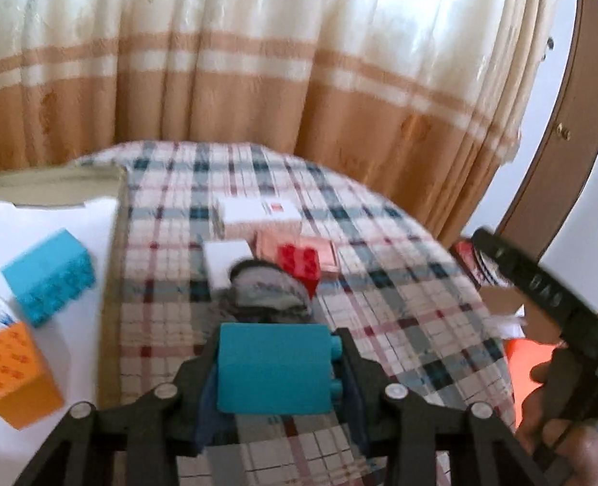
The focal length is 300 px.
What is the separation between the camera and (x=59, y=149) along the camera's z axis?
393 millimetres

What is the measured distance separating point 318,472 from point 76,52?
0.66 metres

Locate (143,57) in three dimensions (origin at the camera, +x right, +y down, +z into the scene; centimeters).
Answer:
(-23.8, -30.1, 35.0)

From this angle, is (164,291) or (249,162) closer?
(164,291)

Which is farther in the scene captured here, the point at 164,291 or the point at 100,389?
the point at 164,291

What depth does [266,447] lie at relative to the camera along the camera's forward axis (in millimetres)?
135

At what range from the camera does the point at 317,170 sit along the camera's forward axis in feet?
1.39

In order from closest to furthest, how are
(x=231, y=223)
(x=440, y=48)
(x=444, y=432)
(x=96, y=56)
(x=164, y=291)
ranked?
(x=444, y=432)
(x=164, y=291)
(x=231, y=223)
(x=96, y=56)
(x=440, y=48)

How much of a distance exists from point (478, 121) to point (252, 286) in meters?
0.68

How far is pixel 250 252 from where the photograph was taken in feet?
0.77

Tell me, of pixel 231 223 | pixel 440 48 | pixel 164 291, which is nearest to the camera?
pixel 164 291

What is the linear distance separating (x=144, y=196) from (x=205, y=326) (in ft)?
0.60

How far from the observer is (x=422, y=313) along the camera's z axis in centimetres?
24.7

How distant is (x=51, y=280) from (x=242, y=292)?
0.13 metres

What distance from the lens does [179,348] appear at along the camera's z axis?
17.2 centimetres

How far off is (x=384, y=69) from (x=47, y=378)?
67.4cm

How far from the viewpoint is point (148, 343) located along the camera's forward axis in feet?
0.55

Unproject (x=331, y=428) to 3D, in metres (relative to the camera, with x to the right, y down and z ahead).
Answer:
(0.022, 0.112, 0.153)

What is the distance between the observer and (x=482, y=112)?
1.796 feet

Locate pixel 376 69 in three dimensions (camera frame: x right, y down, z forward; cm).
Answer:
(16.5, -36.1, 52.1)

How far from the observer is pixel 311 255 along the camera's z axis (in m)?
0.22

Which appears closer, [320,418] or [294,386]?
[294,386]

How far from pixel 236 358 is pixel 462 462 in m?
0.08
